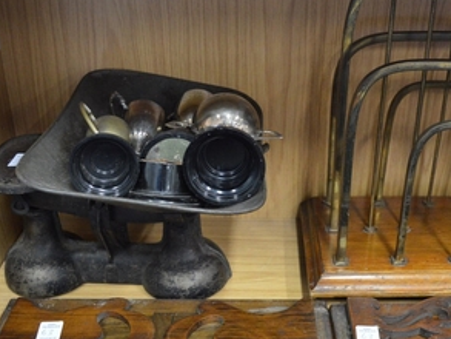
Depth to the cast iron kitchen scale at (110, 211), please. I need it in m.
0.954 metres.

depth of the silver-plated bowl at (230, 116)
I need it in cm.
93.1 centimetres.

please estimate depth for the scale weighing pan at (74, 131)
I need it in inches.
37.9 inches.

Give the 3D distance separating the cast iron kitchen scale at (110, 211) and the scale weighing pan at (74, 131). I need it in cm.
9.1 centimetres.

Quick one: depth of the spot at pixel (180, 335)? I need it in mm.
934 millimetres.

